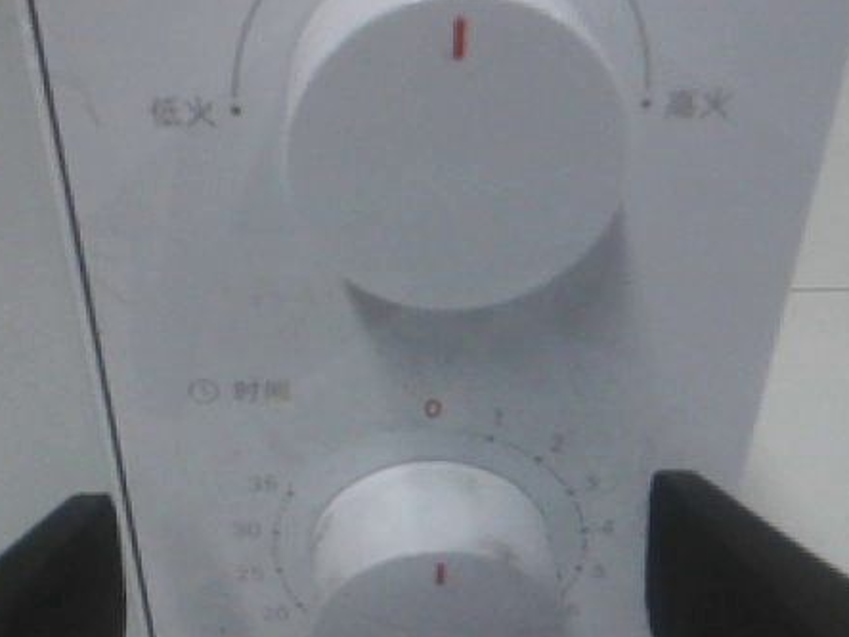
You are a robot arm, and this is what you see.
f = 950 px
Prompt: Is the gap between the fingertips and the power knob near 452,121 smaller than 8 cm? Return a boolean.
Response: True

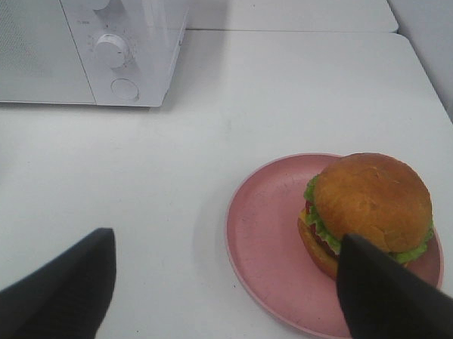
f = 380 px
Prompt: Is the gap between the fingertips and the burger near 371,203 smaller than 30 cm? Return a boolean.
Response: True

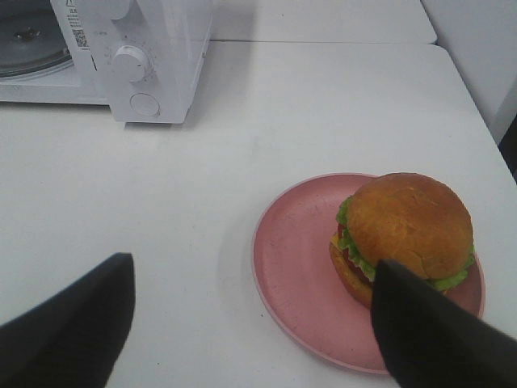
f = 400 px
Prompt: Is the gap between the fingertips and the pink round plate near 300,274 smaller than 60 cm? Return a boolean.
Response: True

